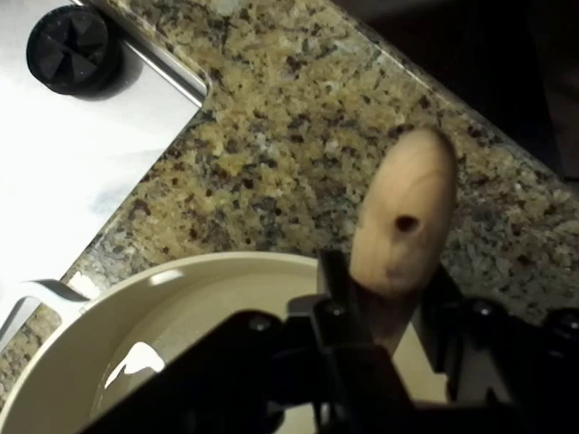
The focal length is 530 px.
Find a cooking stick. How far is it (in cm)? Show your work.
Location: (401, 248)
Edge pixels: (357, 224), (441, 252)
Apparent size = sqrt((441 - 357)**2 + (252 - 224)**2) = 89 px
Real size ~ 2.3 cm
Depth = focal length * real size / apparent size = 530 * 2.3 / 89 = 13.7 cm
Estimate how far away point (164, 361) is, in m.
0.323
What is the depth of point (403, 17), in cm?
116.5
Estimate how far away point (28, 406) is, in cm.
24.9
